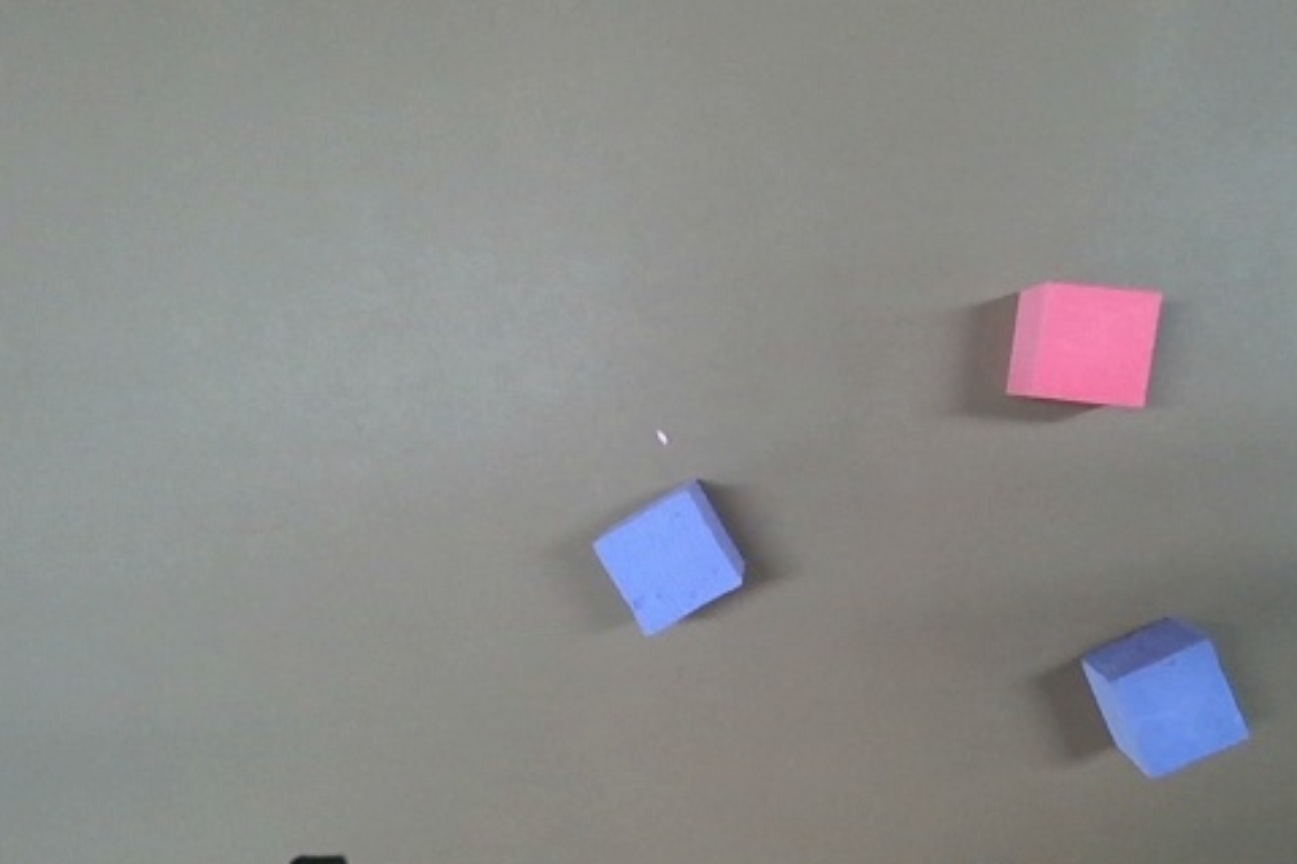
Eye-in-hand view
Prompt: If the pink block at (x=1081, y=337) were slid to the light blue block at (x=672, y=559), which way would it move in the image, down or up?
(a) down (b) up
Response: a

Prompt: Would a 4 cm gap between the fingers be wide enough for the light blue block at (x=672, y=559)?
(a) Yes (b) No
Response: b

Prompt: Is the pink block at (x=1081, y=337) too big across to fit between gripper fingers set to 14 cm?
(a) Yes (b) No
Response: b

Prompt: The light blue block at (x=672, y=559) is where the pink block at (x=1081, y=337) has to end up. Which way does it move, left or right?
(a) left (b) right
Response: a

